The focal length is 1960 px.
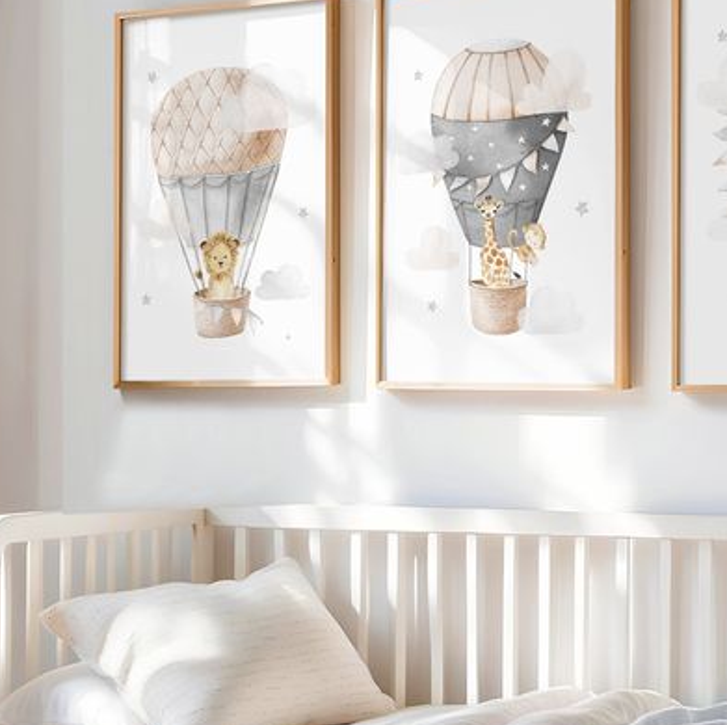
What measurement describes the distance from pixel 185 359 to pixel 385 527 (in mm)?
525

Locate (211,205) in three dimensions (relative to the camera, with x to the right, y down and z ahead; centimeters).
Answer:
(-27, -27, 349)

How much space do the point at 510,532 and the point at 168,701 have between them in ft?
2.02

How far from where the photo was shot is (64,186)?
3.66m

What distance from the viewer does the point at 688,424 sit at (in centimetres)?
309

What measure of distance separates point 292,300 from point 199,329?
0.62 feet

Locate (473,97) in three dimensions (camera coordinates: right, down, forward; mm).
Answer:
(182, -436, 3256)

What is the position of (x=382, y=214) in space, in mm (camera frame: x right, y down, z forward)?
(32, -250, 3343)

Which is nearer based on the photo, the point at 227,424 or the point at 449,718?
the point at 449,718

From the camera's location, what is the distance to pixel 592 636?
3.13 metres

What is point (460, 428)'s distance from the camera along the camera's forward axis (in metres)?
3.29

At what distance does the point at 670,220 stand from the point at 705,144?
13 cm

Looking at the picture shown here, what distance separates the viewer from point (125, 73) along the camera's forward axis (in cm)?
358

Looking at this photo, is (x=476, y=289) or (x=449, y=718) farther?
(x=476, y=289)

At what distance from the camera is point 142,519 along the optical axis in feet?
10.9

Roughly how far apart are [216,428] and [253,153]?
49 centimetres

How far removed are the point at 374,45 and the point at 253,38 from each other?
0.24m

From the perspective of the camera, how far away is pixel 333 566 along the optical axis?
11.1 ft

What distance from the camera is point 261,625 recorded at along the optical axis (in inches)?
120

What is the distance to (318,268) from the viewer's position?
3399 millimetres
